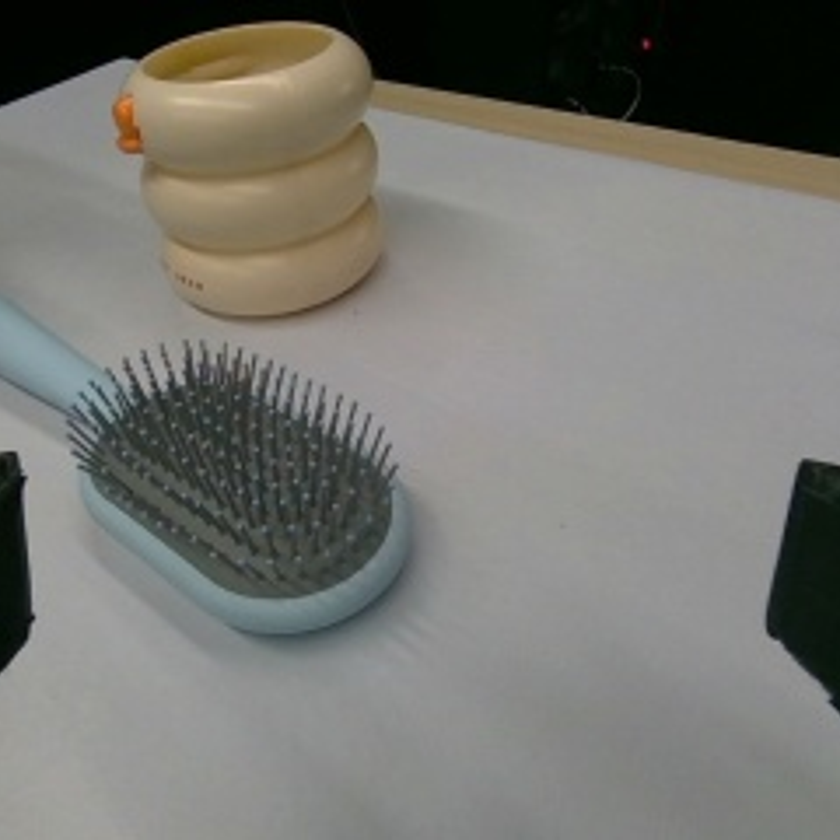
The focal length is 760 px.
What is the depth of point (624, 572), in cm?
21.0
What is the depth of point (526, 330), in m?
0.30
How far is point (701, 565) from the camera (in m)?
0.21
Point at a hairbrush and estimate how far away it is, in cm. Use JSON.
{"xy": [243, 488], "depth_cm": 21.3}
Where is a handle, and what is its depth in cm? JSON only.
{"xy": [5, 341], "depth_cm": 29.9}
